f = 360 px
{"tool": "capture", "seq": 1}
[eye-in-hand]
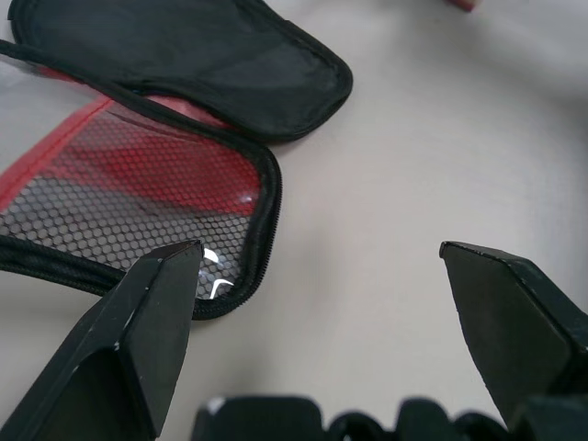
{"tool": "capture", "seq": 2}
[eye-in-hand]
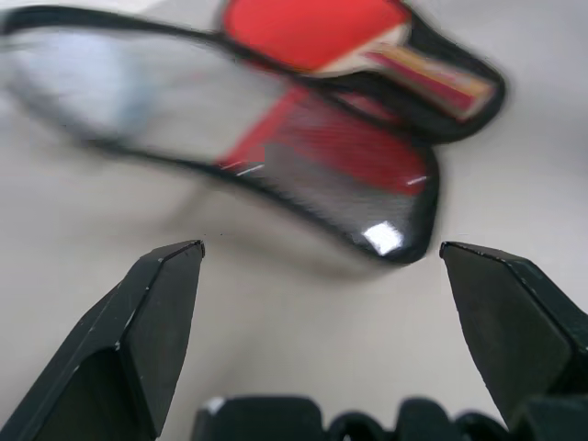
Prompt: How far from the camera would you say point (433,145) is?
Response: Estimated at 246 mm.

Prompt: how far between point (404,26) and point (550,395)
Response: That's roughly 334 mm.

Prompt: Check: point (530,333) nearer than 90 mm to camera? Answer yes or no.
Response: Yes.

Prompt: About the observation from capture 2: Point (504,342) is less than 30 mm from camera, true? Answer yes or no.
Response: No.

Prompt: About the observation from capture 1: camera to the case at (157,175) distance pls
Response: About 185 mm.

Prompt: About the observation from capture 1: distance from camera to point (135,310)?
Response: 63 mm, roughly.

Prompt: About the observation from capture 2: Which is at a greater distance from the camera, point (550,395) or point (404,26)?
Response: Point (404,26), by depth.

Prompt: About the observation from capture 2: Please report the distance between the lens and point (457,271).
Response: About 96 mm from the camera.

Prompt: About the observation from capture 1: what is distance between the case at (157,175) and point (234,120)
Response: That's roughly 62 mm.

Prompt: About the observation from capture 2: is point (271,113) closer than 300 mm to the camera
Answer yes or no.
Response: Yes.

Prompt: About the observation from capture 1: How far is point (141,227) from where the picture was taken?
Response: Around 164 mm.

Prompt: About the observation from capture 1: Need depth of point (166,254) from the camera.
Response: It's 81 mm away.

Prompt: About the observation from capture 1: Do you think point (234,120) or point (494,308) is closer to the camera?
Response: Going with point (494,308).

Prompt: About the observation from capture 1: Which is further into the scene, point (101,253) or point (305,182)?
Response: That would be point (305,182).

